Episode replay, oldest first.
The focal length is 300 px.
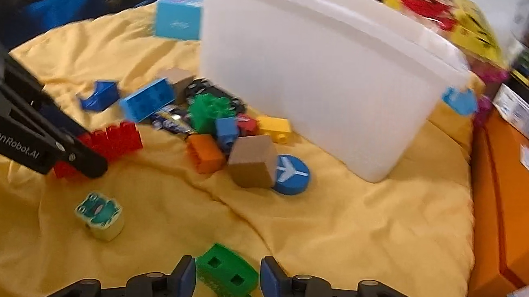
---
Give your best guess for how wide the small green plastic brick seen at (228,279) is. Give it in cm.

Approximately 2.6 cm

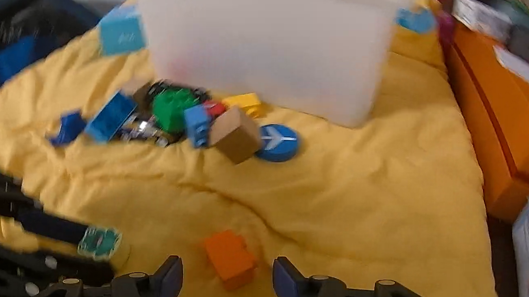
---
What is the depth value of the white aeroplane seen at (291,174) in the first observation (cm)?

Approximately 23.9 cm

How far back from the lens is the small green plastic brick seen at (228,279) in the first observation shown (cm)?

Approximately 16.7 cm

